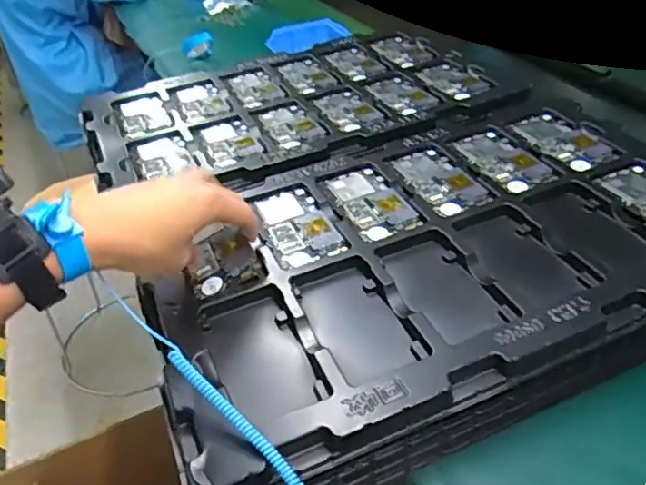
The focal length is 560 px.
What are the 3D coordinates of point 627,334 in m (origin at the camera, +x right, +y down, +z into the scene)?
(0.247, 0.075, 0.459)

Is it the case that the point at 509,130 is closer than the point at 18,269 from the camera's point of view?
No

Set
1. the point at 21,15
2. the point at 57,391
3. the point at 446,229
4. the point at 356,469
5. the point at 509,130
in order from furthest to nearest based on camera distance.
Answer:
the point at 21,15, the point at 57,391, the point at 509,130, the point at 446,229, the point at 356,469

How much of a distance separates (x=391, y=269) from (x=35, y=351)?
1.20 m

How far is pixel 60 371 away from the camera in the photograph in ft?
4.57

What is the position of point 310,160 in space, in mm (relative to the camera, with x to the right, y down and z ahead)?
(-15, -95, 655)

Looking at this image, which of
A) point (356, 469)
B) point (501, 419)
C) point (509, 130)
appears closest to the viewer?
point (356, 469)

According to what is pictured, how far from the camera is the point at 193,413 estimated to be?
15.72 inches

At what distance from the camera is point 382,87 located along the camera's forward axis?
2.638 ft

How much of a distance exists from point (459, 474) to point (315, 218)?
0.27 m

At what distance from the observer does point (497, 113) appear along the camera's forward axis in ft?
2.31

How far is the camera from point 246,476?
1.178 ft

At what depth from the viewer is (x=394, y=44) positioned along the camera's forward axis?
91.7cm

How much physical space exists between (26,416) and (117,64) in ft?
3.44

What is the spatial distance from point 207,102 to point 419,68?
12.51 inches

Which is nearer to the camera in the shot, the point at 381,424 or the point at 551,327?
the point at 381,424

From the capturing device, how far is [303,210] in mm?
586

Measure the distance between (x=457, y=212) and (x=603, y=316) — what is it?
0.17m

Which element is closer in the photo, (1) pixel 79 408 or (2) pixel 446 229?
(2) pixel 446 229

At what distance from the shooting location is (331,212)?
22.77 inches

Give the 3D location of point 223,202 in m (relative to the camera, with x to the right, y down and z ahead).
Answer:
(-0.081, -0.033, 0.463)

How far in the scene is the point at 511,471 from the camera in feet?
1.37

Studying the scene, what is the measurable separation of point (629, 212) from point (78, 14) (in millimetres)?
1590
